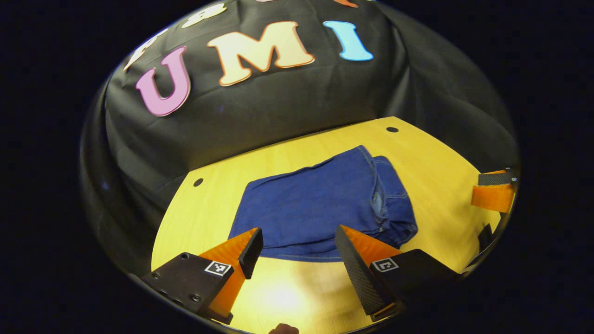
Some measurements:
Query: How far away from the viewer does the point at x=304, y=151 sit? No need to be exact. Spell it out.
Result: fifty-one centimetres
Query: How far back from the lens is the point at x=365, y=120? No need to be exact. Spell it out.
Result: sixty centimetres
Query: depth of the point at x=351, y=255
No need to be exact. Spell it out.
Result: nine centimetres
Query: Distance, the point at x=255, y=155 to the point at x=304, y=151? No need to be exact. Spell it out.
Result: twenty centimetres
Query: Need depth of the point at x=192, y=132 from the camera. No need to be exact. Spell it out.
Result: forty-nine centimetres
